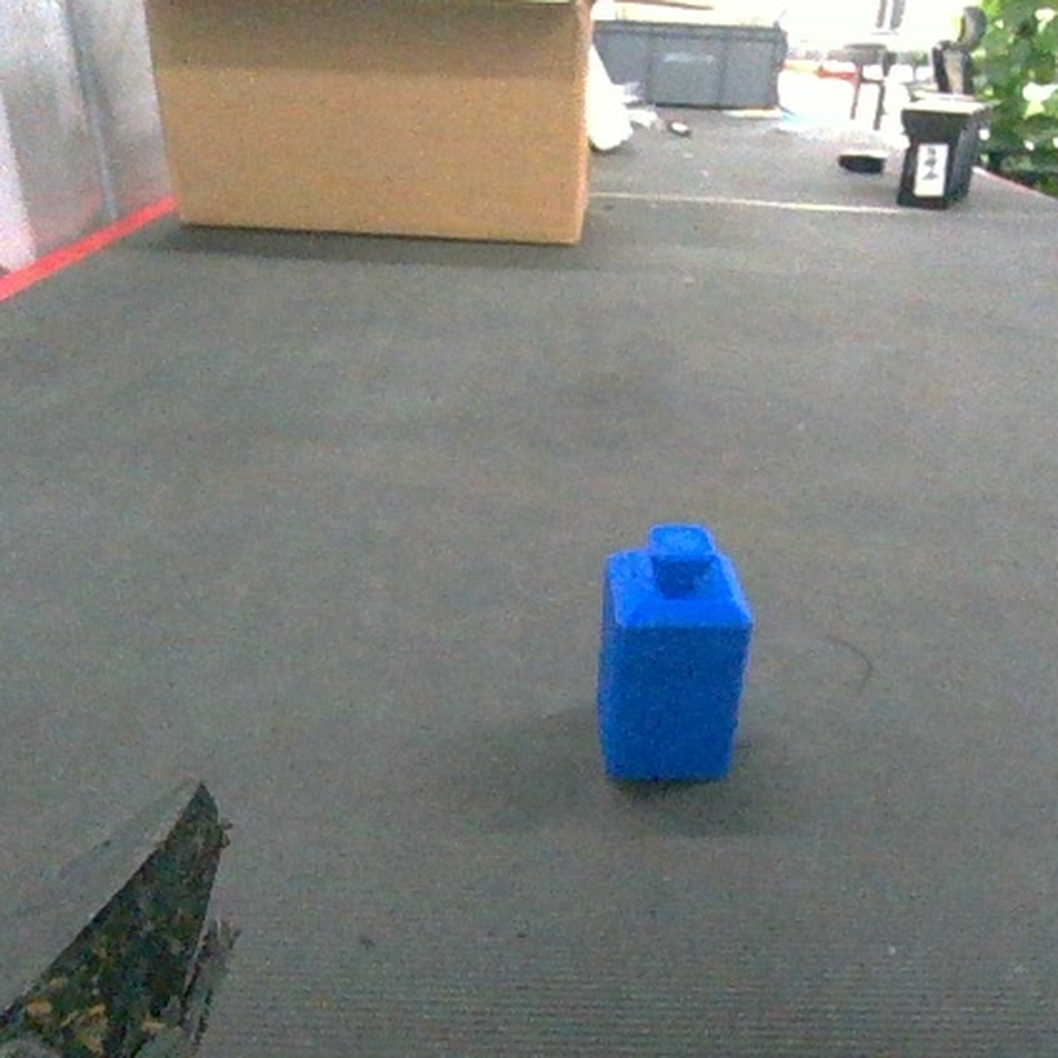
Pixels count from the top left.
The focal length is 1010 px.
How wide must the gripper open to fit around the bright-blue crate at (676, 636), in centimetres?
About 4.9 cm.
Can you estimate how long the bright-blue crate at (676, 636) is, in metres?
About 0.092 m.
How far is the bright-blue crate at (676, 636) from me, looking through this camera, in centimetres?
About 33.3 cm.
